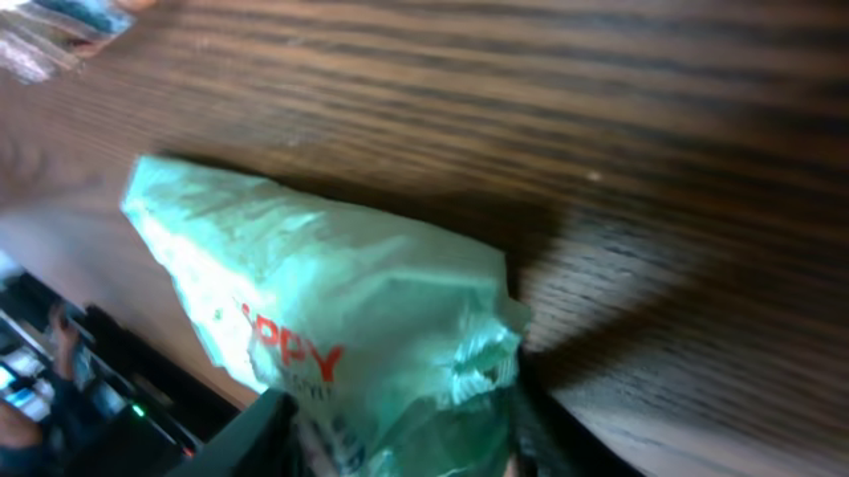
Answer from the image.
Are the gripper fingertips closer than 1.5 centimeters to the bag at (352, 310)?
no

